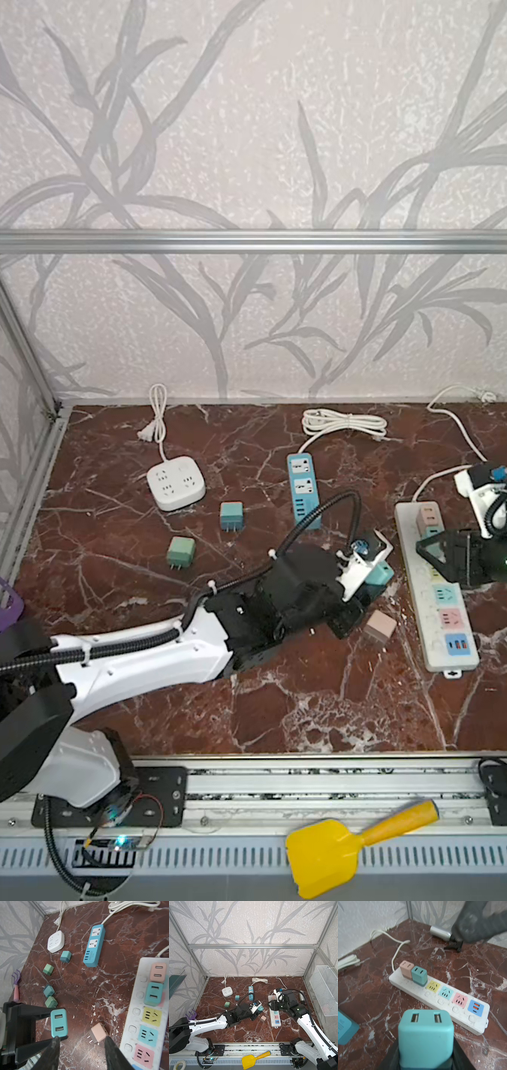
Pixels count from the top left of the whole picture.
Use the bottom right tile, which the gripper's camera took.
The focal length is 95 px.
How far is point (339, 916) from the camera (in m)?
0.397
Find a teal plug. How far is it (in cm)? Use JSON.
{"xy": [425, 1033], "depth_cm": 6.5}
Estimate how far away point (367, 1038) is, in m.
0.239
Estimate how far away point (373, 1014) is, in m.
0.273
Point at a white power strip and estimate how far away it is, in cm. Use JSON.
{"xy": [440, 1002], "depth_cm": 25.5}
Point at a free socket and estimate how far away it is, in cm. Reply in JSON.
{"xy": [433, 988], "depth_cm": 28.4}
